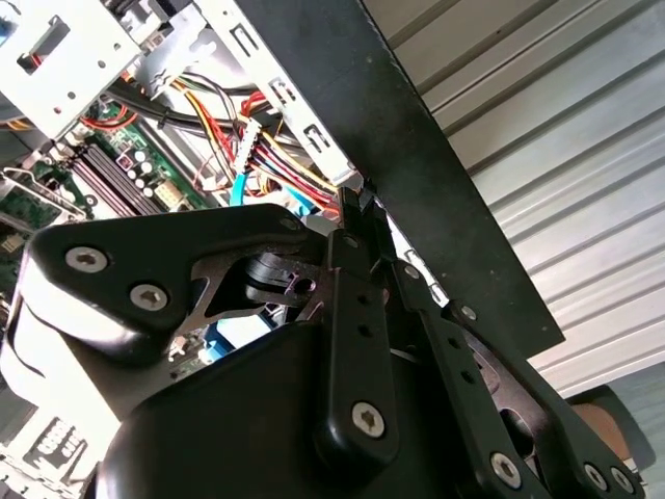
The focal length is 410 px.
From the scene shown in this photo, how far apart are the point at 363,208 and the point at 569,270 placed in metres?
0.311

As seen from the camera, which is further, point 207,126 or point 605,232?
point 605,232

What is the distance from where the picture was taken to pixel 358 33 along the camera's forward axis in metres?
0.141

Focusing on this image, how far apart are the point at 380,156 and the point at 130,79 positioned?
0.631ft

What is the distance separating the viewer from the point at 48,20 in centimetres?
15.4

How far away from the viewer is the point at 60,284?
66mm

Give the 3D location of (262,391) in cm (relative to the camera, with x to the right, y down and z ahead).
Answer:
(-1.1, 2.4, 6.8)

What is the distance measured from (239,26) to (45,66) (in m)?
0.083

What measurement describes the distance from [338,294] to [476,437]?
0.038 metres

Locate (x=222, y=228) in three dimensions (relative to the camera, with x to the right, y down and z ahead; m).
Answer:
(-0.026, -0.005, 0.099)

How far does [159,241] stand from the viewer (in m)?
0.084

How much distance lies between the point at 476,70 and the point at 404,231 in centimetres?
19.3

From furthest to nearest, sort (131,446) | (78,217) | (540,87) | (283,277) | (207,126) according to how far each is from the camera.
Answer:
(78,217) > (540,87) > (207,126) > (283,277) > (131,446)

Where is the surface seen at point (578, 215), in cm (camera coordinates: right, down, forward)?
(21.4, -2.7, 35.3)

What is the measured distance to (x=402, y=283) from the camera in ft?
0.386

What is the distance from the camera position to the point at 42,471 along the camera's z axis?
0.358 m

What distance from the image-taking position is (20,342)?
0.249 feet

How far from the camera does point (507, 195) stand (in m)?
0.348

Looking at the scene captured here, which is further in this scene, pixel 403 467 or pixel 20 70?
pixel 20 70

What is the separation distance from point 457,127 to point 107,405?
1.032ft

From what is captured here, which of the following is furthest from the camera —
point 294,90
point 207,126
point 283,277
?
point 207,126

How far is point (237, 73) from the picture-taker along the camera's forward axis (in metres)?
0.308
